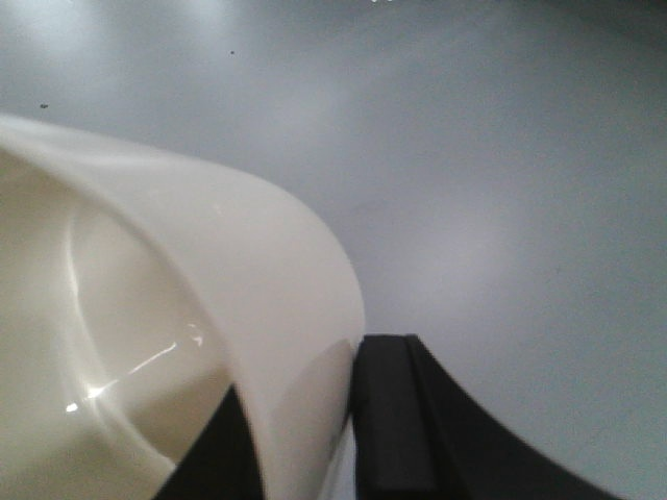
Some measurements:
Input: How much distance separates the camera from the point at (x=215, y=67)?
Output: 1.97 meters
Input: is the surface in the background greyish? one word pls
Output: Yes
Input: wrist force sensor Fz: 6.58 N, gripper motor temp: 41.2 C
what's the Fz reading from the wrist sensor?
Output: Fz is 6.58 N
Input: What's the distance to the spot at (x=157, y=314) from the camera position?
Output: 0.16 meters
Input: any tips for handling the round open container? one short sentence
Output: Pinch it gently by the rim and keep it level in case there's something inside.
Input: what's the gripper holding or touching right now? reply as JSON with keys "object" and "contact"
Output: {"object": "cream-white bowl or cup", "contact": true}
